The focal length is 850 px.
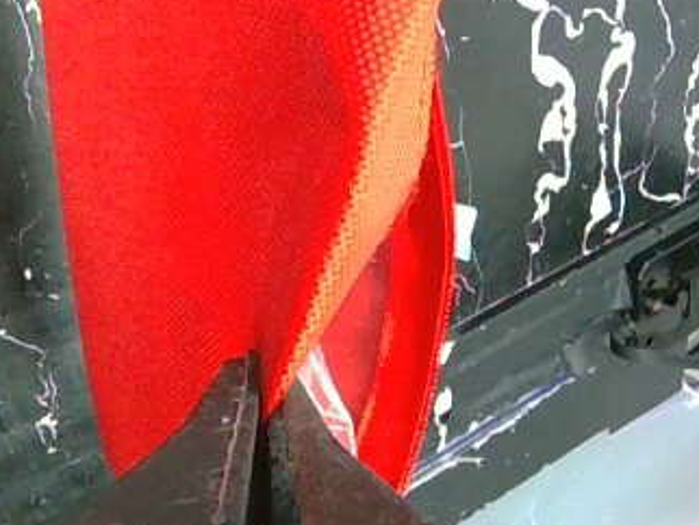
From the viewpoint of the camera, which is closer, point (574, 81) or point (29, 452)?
point (29, 452)

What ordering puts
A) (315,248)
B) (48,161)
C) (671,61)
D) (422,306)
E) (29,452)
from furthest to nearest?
(671,61) → (29,452) → (48,161) → (422,306) → (315,248)

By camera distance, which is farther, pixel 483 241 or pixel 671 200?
pixel 671 200

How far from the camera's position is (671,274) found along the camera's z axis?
0.49m

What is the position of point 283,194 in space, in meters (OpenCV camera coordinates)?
(-0.010, -0.010, 0.123)

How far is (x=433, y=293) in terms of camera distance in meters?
0.18

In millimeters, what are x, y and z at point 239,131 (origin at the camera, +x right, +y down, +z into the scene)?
(-17, -20, 128)

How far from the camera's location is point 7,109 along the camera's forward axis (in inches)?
10.20

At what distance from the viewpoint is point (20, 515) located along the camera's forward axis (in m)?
0.32

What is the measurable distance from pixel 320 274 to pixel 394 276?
6.7 centimetres

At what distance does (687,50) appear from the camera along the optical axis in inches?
17.19

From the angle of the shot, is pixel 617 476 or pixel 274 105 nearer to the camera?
pixel 274 105

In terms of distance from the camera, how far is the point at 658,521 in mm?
608

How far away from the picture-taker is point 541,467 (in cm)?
49.8

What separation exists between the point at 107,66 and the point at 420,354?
8.7cm

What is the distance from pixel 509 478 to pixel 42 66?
342 millimetres

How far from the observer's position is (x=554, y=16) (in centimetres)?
37.7

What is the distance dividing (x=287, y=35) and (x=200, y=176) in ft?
0.10

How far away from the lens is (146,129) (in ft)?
0.47

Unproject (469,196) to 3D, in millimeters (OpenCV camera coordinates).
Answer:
(53, -30, 387)

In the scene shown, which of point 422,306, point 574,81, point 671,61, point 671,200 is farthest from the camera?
point 671,200

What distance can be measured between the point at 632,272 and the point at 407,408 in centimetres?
32.3

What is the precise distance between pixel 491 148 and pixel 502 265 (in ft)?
0.20
